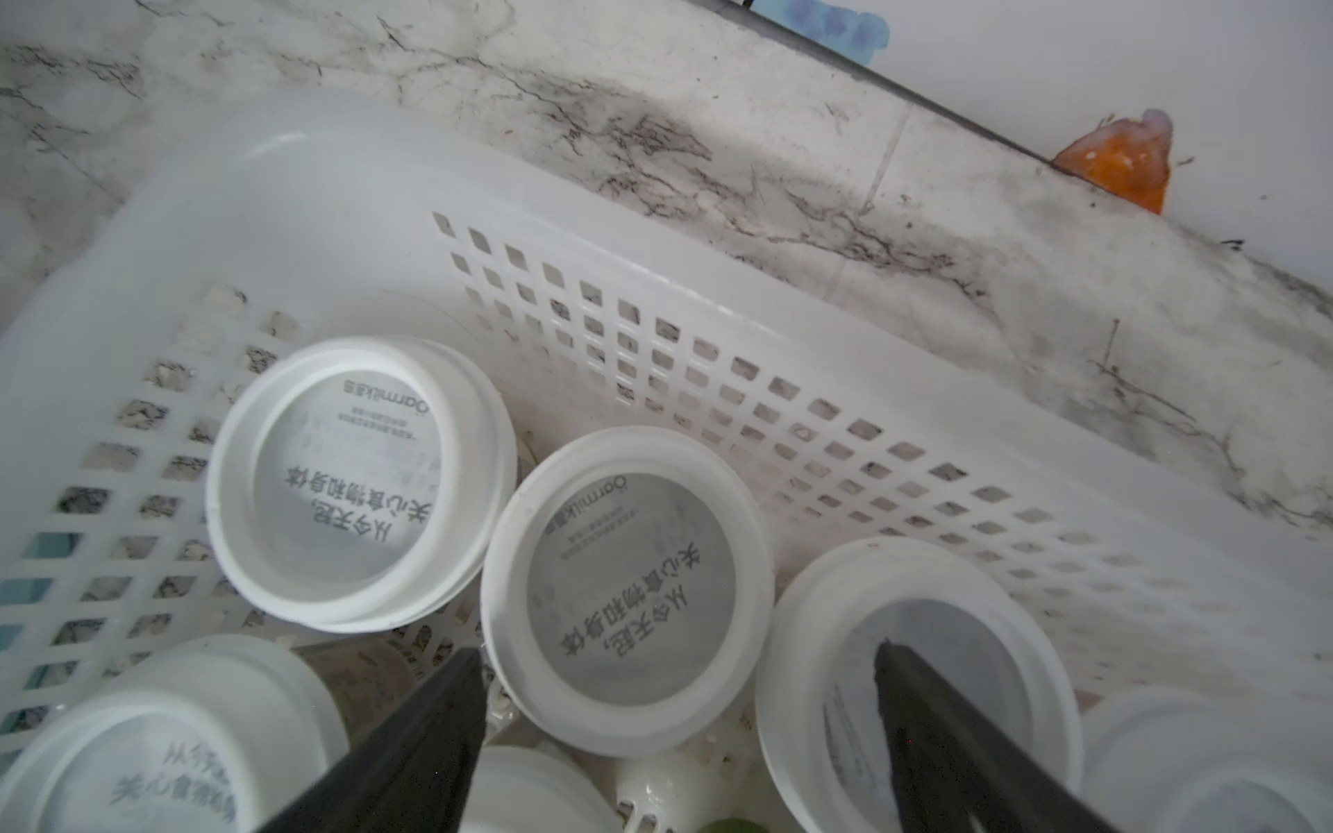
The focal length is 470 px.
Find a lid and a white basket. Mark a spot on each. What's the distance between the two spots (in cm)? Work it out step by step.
Lid: pixel (646, 518), depth ~ 11.0 cm
White basket: pixel (330, 221), depth ~ 10.9 cm
Difference across the image ~ 9.9 cm
Depth difference = 11.0 - 10.9 = 0.1 cm
Straight-line distance = sqrt(difference across the image**2 + depth difference**2) = sqrt(9.9**2 + 0.1**2) = 9.9 cm
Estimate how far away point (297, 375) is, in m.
0.107
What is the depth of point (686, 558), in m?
0.108
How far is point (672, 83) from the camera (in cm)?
23.0
